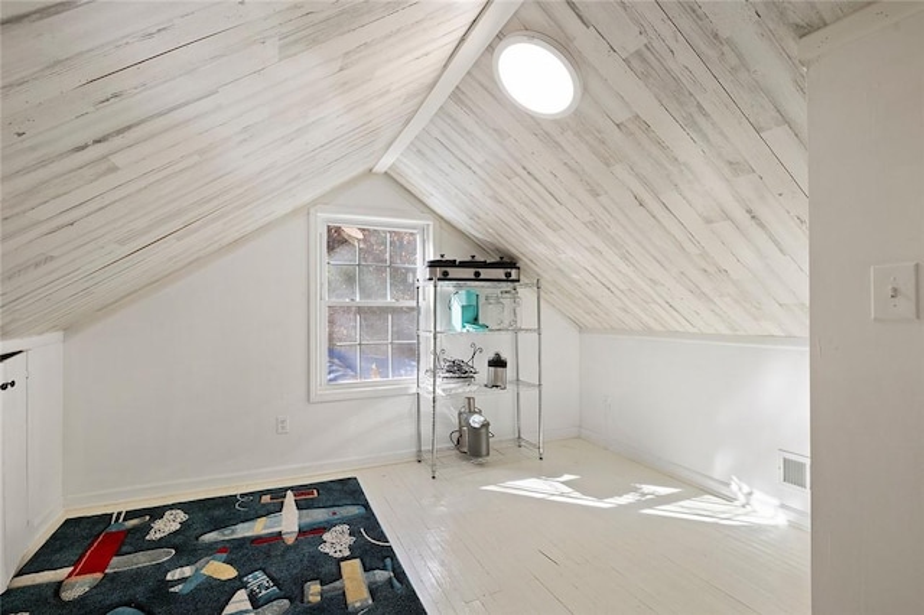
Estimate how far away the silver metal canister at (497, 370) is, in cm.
341.0
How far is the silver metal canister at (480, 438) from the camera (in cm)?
326.4
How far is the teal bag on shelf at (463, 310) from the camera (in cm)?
344.1
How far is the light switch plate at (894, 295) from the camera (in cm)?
94.8
